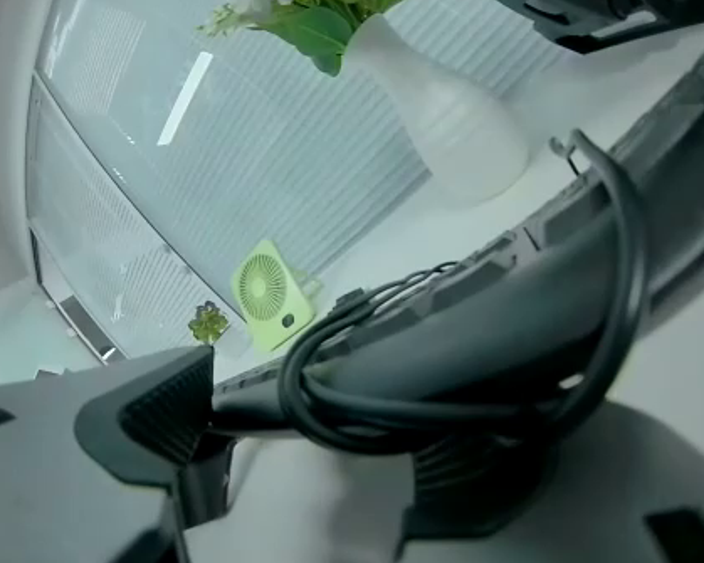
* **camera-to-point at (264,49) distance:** 35.2 centimetres.
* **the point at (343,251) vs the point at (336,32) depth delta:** 42.2 centimetres.
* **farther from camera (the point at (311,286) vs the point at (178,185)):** The point at (178,185).
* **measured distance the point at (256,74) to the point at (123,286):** 101.1 centimetres.
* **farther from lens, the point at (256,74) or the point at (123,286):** The point at (123,286).
